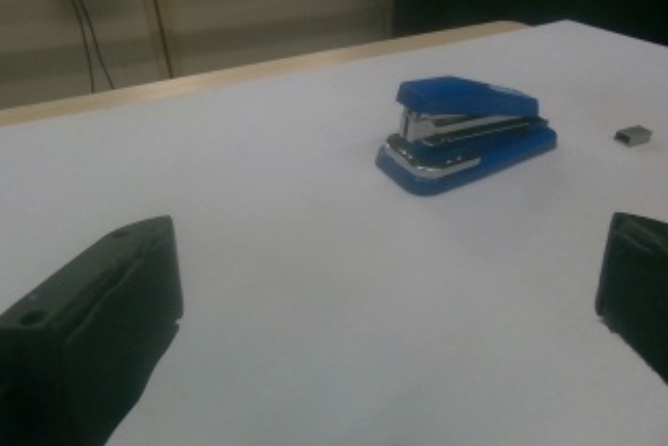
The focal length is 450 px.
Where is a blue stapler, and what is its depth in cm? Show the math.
Position in the image: (473, 128)
Endpoints: (379, 152), (532, 98)
Apparent span = sqrt((532 - 379)**2 + (152 - 98)**2) = 162 px
Physical span ~ 11.5 cm
Depth = focal length * physical span / apparent span = 450 * 11.5 / 162 = 31.9 cm
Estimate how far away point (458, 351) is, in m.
0.192
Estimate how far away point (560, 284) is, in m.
0.223
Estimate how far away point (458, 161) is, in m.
0.288
